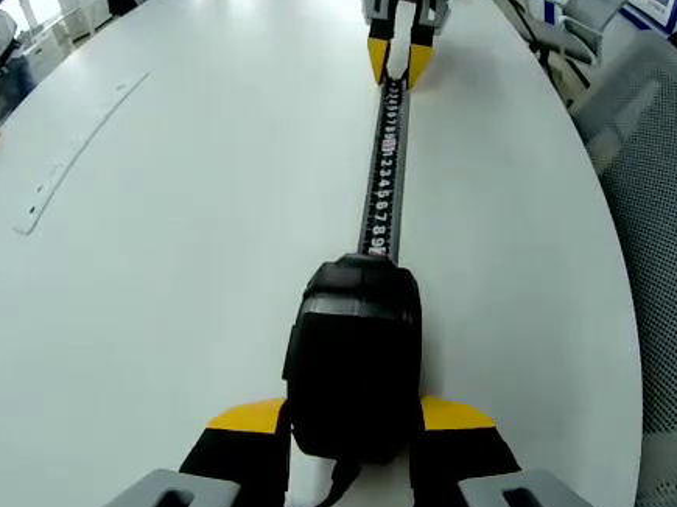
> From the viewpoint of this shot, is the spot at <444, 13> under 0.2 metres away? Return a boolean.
false
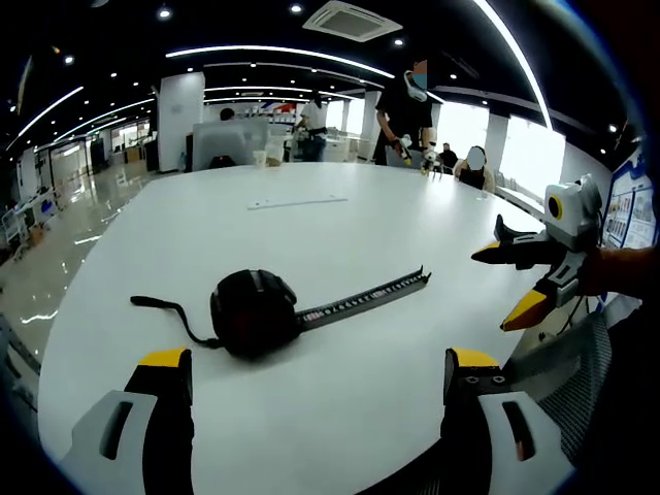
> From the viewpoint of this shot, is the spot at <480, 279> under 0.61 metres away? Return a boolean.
true
